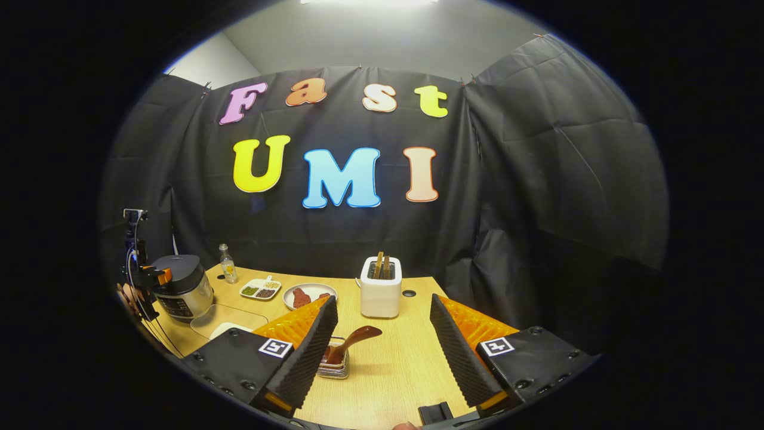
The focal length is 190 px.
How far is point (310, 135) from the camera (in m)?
0.78
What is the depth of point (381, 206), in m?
0.87
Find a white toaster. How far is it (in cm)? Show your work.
Location: (380, 294)
Endpoints: (359, 286), (401, 287)
Apparent span = √((401 - 359)² + (287 - 286)²) = 42 px
Physical span ≈ 12.2 cm
Depth = focal length × physical span / apparent span = 190 × 12.2 / 42 = 55.2 cm
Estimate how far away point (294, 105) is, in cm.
73.1
